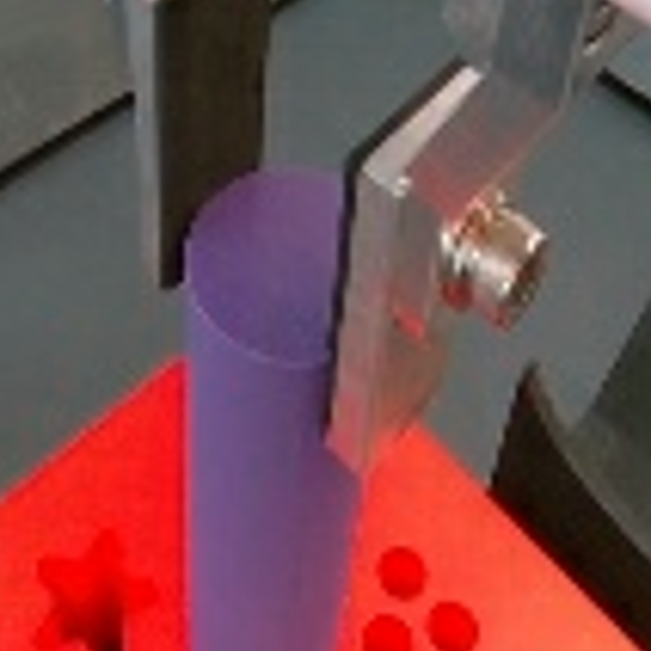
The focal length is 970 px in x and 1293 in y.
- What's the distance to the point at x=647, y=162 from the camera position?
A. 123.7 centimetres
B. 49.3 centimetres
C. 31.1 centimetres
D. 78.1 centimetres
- B.
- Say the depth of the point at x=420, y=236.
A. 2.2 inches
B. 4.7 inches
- B.
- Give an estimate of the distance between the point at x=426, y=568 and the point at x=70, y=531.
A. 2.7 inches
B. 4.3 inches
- B.
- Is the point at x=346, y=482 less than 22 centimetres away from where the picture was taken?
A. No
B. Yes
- B.
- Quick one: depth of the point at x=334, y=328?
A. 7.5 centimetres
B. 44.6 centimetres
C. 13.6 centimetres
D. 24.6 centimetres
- C.
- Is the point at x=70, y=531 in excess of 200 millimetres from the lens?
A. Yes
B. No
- A.
